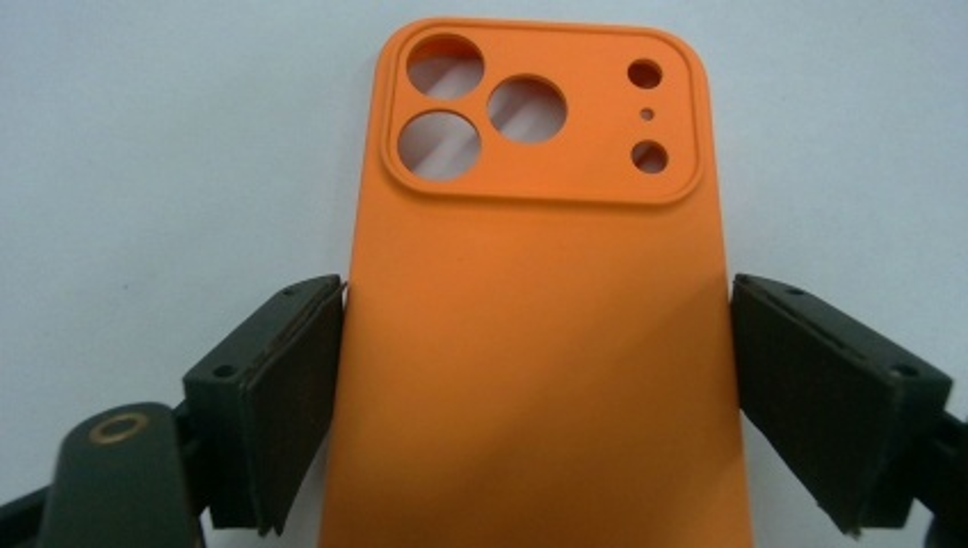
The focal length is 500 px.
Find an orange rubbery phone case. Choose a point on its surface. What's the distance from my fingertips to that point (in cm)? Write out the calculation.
Where the fingertips would meet: at (526, 307), depth ≈ 11.4 cm
Orange rubbery phone case: at (535, 421), depth ≈ 8.1 cm
Forward = object depth − fingertip depth = 8.1 − 11.4 = -3.3 cm
Right of the fingertips ≈ -0.1 cm
Down from the fingertips ≈ 1.7 cm
Total distance = √(forward² + right² + down²) = √((-3.3)² + (-0.1)² + 1.7²) = 3.7 cm
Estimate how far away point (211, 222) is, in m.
0.111
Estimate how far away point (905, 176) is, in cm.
11.7
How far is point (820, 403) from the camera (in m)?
0.066
